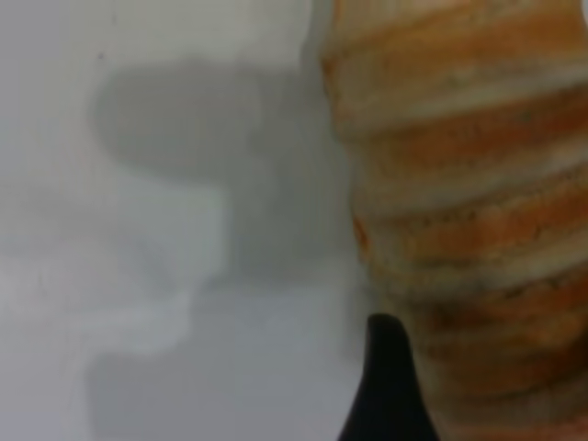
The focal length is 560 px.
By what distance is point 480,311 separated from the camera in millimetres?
123

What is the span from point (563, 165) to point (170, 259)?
0.330 feet

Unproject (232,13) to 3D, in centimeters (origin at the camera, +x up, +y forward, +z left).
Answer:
(5.7, 15.1, 1.8)

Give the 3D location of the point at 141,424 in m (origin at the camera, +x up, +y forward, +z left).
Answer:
(-0.055, 0.158, 0.044)

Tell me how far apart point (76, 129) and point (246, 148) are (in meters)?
0.045

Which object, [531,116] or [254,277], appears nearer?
[531,116]

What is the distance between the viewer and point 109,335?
155mm

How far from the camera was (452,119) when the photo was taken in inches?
4.72

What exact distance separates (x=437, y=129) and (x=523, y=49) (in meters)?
0.025

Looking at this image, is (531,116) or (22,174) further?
(22,174)

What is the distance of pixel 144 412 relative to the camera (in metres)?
0.158

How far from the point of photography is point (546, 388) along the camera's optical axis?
124 mm

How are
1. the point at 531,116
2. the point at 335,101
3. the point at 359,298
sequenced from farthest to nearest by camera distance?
the point at 359,298
the point at 335,101
the point at 531,116

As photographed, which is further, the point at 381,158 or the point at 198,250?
the point at 198,250

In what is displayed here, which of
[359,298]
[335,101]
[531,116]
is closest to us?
[531,116]

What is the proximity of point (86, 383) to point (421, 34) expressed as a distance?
0.124 m

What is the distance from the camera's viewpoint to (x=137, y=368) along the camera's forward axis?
0.515ft

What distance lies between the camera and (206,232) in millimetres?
156

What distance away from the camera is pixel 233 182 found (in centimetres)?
15.5

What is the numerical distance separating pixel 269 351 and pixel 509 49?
3.90 inches

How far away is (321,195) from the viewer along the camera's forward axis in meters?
0.158

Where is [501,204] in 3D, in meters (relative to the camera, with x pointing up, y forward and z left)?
(0.005, 0.120, -0.043)

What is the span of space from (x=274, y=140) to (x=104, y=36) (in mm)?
51
